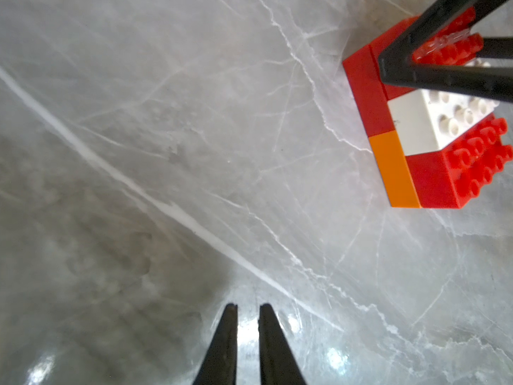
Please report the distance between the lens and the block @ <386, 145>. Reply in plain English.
The distance from the camera to the block @ <386, 145> is 0.147 metres.
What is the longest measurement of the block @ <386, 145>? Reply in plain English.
Along its longest axis, the block @ <386, 145> measures 0.047 metres.
